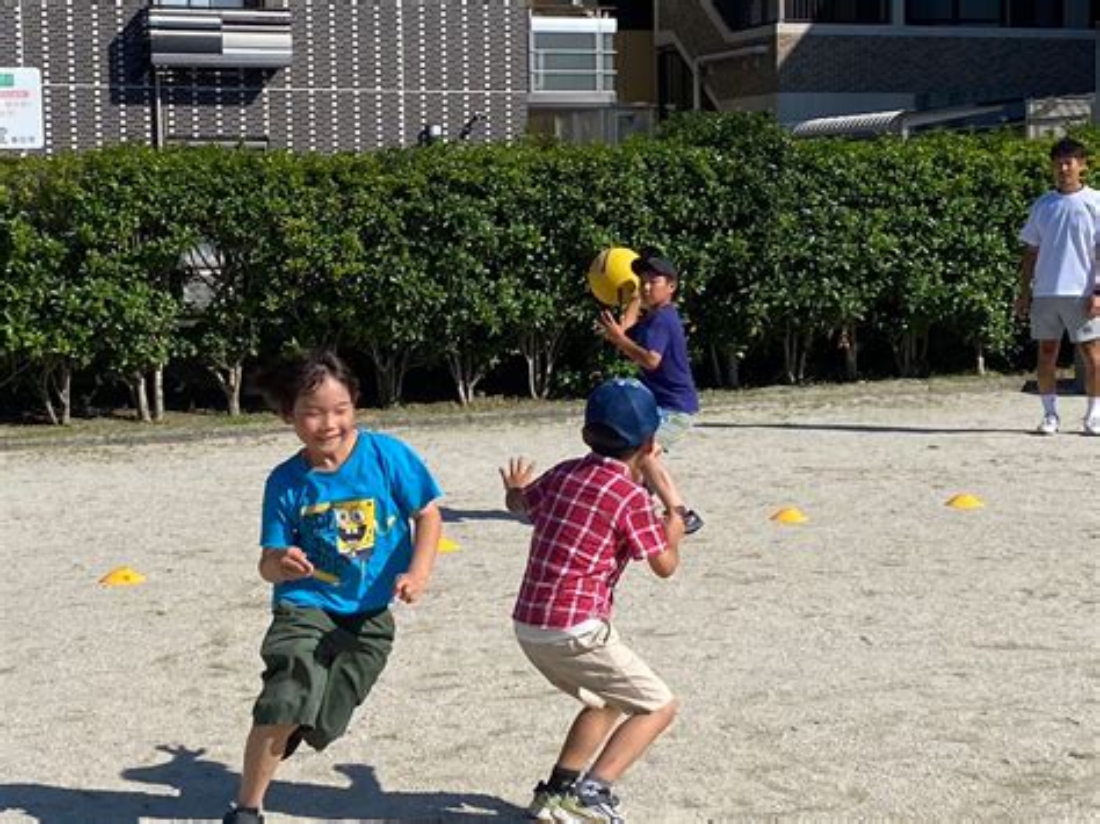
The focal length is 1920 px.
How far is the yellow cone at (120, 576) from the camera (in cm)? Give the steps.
Opposite edges: (100, 580), (145, 577)
Physical size: about 20.7 cm
Size in pixels = sqrt((145 - 100)^2 + (580 - 577)^2) = 45 px
Depth = focal length * physical size / size in pixels = 1920 * 20.7 / 45 = 883.2 cm
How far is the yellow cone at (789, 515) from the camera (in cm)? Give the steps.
Opposite edges: (771, 516), (807, 516)
Physical size: about 18.5 cm
Size in pixels = 807 - 771 = 36 px
Depth = focal length * physical size / size in pixels = 1920 * 18.5 / 36 = 986.7 cm
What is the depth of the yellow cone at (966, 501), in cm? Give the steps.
Opposite edges: (945, 503), (983, 503)
Physical size: about 20.0 cm
Size in pixels = 983 - 945 = 38 px
Depth = focal length * physical size / size in pixels = 1920 * 20.0 / 38 = 1010.5 cm
